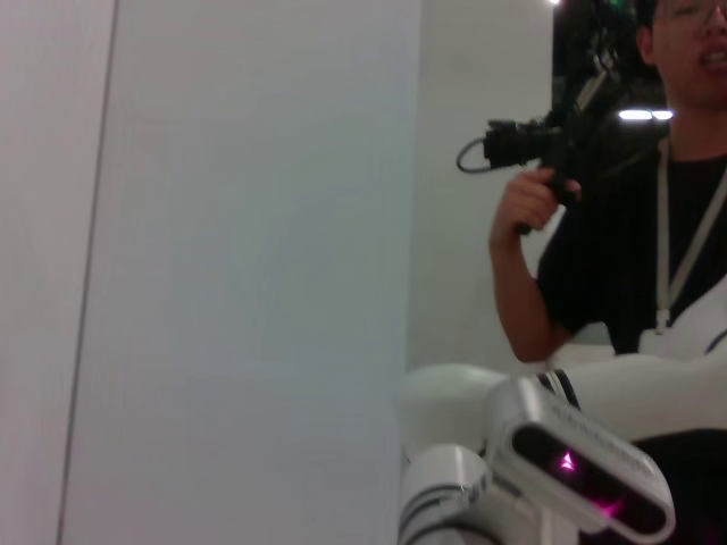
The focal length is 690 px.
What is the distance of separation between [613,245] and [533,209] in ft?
0.394

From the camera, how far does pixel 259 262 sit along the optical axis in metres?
0.809

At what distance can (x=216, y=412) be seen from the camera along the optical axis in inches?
30.72

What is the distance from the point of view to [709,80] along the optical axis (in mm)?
801

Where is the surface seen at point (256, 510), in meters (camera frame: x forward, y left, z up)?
(0.768, 0.110, -0.260)

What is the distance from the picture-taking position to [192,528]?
76.1 cm

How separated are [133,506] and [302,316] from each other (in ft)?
0.907

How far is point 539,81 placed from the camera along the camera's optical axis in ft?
4.526

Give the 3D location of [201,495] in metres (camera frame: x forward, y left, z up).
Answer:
(0.767, 0.170, -0.243)

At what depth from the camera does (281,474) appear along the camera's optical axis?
2.545 feet

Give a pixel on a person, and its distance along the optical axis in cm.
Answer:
[636, 227], 86.8 cm

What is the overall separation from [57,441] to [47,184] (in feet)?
0.900

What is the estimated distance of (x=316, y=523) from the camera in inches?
30.44

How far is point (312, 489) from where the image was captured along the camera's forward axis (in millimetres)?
777

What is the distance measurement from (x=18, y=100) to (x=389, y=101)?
0.407 meters
